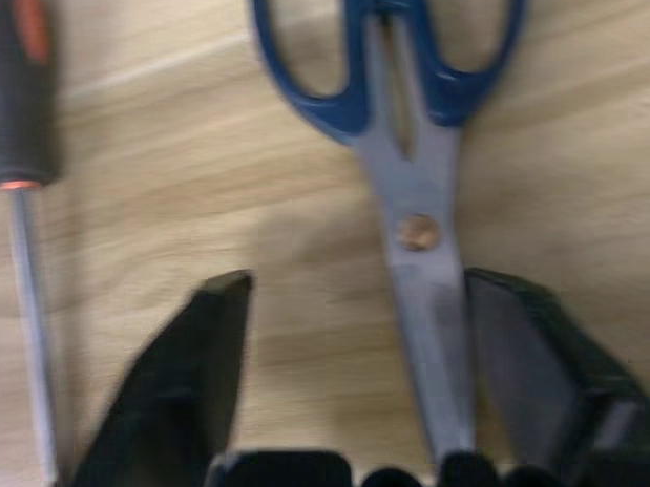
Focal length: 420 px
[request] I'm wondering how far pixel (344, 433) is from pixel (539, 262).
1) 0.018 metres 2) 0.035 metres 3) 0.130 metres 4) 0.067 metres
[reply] 4
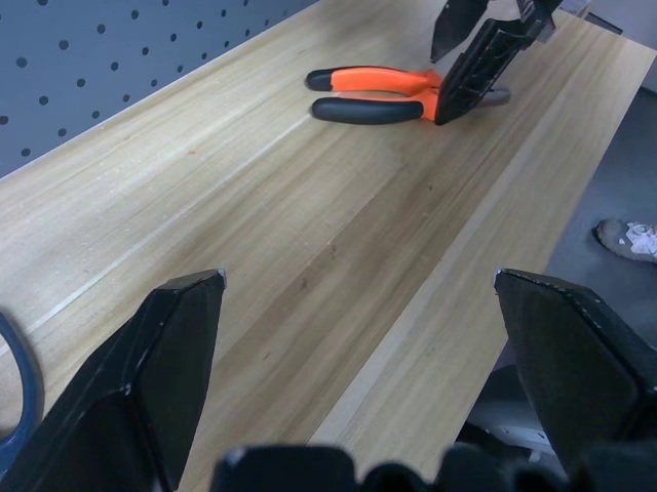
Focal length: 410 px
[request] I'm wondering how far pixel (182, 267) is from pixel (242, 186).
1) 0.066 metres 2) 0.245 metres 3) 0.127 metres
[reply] 1
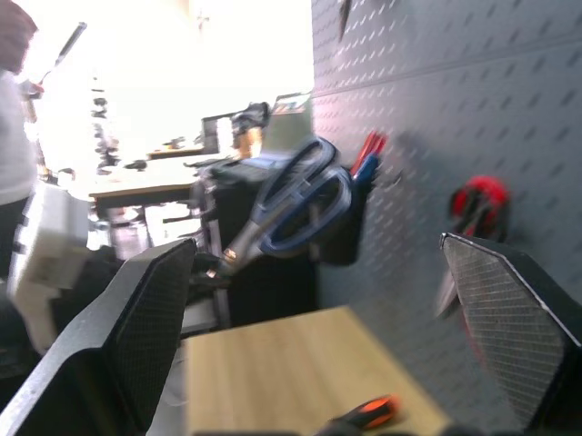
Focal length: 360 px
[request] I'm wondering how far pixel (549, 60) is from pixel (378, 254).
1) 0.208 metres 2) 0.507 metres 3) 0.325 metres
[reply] 3
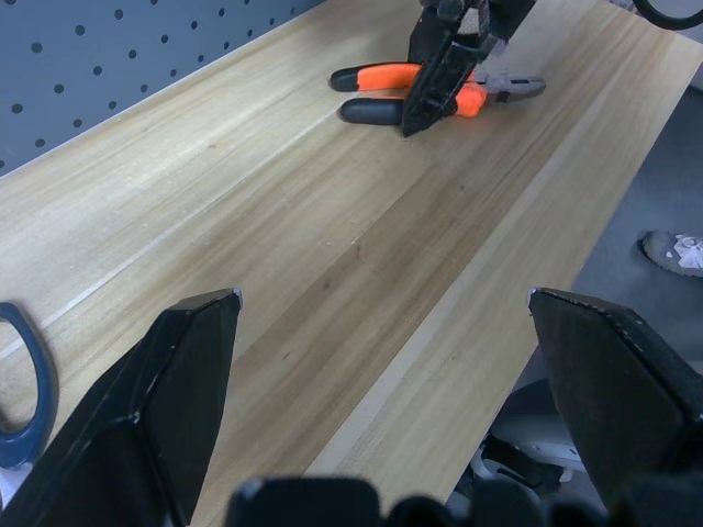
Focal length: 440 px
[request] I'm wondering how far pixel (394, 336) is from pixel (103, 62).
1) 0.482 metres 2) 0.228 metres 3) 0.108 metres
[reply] 2
